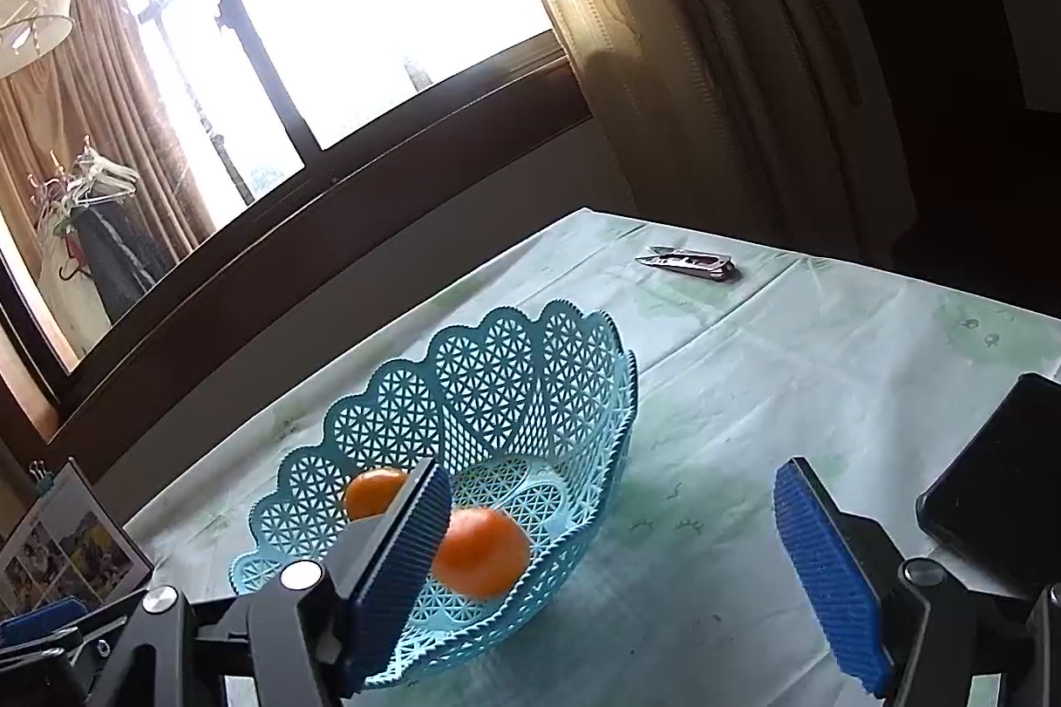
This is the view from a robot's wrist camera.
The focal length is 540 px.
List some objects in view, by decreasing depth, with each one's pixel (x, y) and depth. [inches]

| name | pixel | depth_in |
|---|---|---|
| blue plastic basket | [529, 419] | 10.8 |
| orange fruit | [370, 492] | 9.1 |
| orange fruit | [483, 553] | 7.1 |

